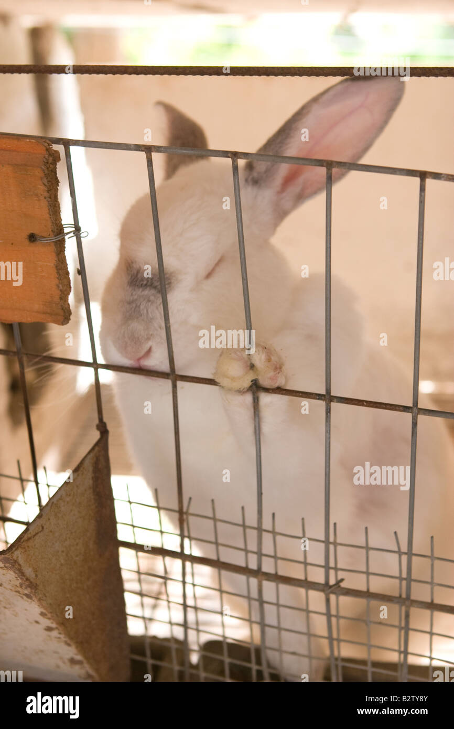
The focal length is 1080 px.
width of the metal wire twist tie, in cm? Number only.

1

